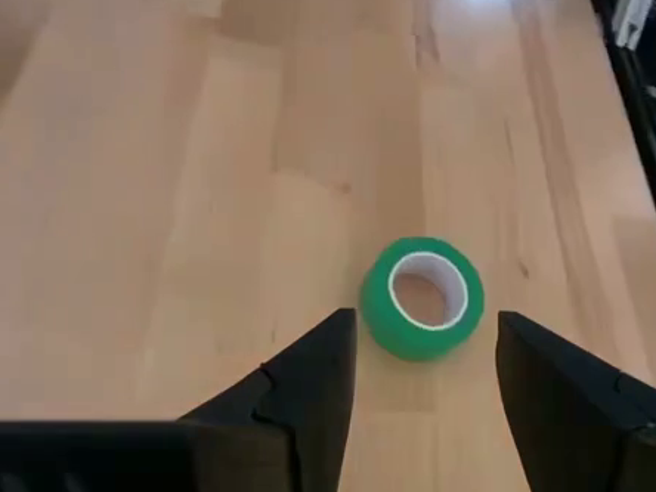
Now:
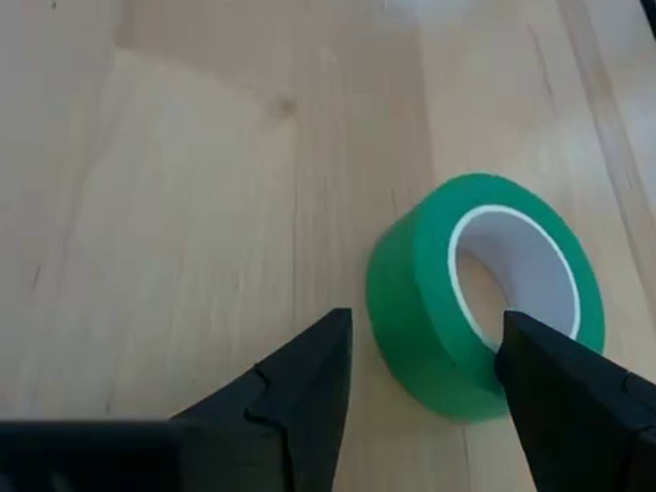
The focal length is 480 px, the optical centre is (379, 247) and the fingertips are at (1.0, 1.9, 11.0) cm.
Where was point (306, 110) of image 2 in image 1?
[356, 189]
